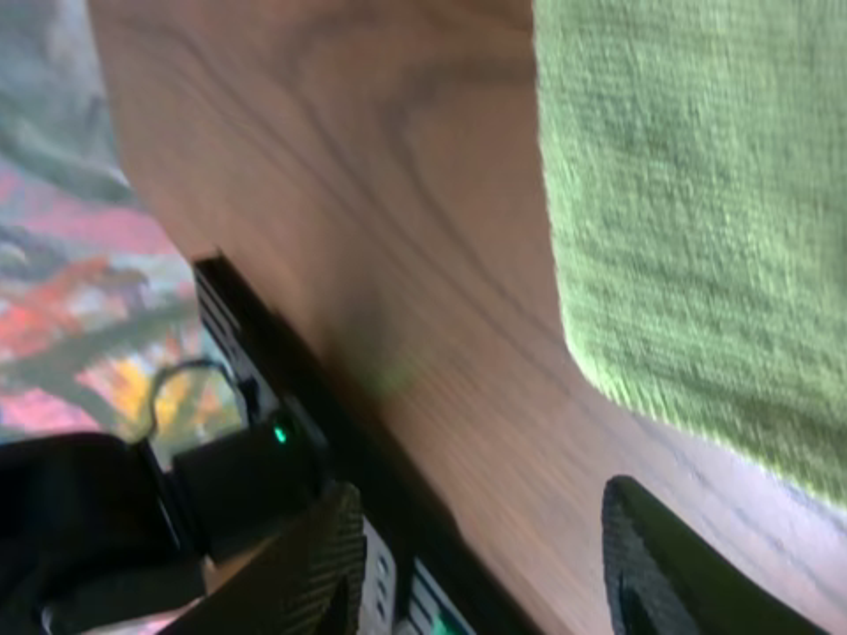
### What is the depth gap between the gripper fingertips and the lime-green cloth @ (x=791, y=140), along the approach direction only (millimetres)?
41

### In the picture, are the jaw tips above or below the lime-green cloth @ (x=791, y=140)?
Below.

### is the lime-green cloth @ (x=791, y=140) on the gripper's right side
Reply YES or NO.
YES.

